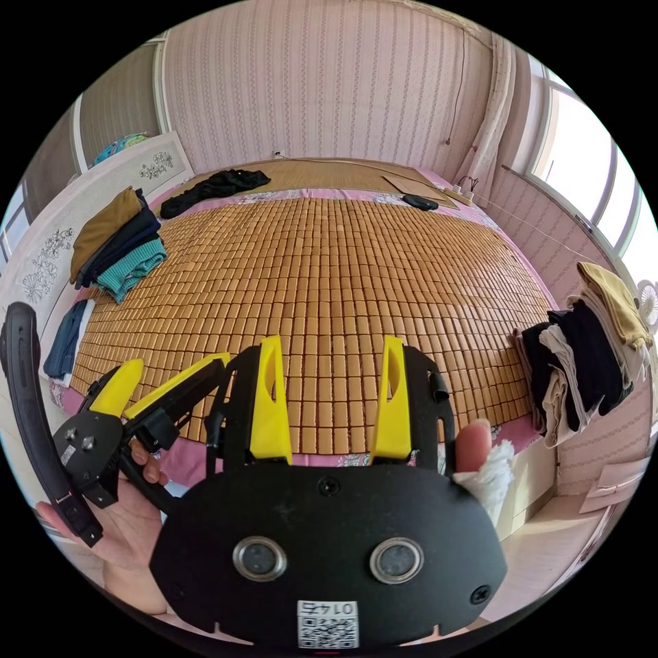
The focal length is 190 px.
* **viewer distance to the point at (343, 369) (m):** 0.314
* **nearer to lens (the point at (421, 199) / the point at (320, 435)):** point at (320, 435)
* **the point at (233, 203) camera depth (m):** 0.673
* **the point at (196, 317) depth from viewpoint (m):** 0.356
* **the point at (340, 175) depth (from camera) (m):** 0.874
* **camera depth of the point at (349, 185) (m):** 0.781
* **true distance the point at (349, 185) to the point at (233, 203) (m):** 0.556
